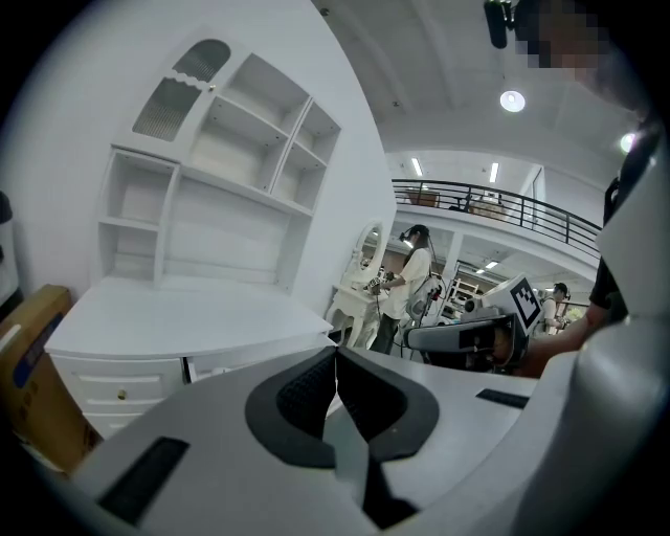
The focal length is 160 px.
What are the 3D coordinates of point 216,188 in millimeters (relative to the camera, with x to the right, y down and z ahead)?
(-609, -411, 652)

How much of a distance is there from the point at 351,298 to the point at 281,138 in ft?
4.466

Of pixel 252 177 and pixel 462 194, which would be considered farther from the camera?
pixel 462 194

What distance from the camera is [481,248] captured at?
3.198 m

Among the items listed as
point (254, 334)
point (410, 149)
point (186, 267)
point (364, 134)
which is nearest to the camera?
point (254, 334)

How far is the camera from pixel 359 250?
1.739 m

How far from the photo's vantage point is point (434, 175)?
423.6cm

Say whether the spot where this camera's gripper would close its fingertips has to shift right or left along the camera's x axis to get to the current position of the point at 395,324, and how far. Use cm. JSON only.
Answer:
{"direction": "right", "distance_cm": 60.6}

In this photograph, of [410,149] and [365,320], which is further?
[410,149]

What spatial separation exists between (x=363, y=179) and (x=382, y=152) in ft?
1.831

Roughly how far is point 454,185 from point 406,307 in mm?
3866

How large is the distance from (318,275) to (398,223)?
3511 mm

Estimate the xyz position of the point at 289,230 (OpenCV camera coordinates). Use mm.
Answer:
(-299, -251, 1016)

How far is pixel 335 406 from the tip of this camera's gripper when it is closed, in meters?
0.466

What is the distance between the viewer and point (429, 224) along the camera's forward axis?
339.5 centimetres

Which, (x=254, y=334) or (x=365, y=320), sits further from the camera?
(x=365, y=320)

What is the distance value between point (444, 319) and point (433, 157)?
15.657 ft

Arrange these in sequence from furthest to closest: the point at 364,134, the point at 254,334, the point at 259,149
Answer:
the point at 364,134
the point at 259,149
the point at 254,334

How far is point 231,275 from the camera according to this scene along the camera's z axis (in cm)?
85.3

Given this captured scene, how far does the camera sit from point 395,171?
196.76 inches

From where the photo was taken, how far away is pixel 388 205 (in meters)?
2.049

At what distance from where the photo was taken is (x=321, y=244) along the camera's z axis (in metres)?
1.323

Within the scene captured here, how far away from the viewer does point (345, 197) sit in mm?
1361

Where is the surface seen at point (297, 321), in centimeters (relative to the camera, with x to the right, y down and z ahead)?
(-16.5, 24.2, 68.3)

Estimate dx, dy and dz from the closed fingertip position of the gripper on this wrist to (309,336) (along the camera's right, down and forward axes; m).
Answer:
(-0.120, 0.253, 0.561)

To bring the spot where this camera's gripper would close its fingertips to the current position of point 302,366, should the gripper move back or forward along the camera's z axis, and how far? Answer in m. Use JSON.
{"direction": "back", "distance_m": 0.032}

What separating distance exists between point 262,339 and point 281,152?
82.7 cm
